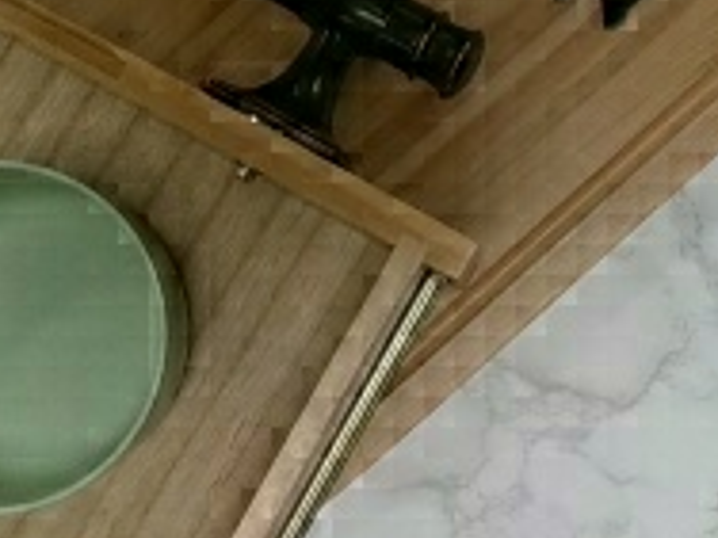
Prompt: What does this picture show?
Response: It shows an open wooden drawer holding a round green dish, with a black handle-like fitting on the drawer's front and a white marbled surface beside it.

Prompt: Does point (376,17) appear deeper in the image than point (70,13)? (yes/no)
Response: no

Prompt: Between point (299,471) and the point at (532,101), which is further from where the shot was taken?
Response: the point at (532,101)

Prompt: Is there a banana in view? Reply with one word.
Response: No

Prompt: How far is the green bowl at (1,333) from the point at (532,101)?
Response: 213 millimeters

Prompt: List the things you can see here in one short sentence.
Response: A round green dish, a wooden drawer with a metal slide rail, a black fitting, wooden panels and a white marbled surface.

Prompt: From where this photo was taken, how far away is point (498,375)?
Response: 451 millimeters

